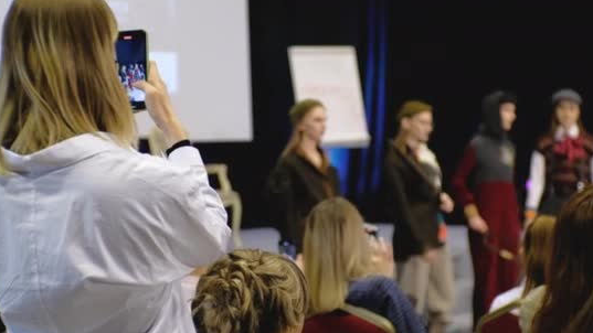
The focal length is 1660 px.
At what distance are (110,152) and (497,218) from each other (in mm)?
6992

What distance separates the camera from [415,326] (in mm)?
4280

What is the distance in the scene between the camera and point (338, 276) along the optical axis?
14.8 feet

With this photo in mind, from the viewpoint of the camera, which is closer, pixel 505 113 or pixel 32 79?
pixel 32 79

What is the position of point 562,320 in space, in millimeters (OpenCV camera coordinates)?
(489, 283, 3057)

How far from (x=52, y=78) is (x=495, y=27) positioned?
1242cm

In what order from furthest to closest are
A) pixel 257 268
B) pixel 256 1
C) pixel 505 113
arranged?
1. pixel 256 1
2. pixel 505 113
3. pixel 257 268

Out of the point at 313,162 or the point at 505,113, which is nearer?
the point at 313,162

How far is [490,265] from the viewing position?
8771 millimetres

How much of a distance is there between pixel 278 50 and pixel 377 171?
5.93ft

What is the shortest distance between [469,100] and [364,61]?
0.97m

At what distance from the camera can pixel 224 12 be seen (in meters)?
9.71

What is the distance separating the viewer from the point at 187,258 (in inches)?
84.3

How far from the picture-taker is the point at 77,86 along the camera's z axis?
6.82 feet

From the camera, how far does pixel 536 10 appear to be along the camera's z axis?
558 inches

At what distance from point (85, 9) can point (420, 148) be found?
642 cm

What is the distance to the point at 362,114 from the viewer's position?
11.7m

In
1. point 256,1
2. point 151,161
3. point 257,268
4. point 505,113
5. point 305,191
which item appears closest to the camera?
point 151,161

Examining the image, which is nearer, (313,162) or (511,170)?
(313,162)

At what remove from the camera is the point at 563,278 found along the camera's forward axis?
10.1 feet

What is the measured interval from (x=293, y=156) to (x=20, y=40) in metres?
5.41

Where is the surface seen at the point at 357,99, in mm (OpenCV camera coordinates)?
(428, -471, 11727)

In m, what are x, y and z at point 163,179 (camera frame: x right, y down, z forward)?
(-0.16, 0.02, 2.05)
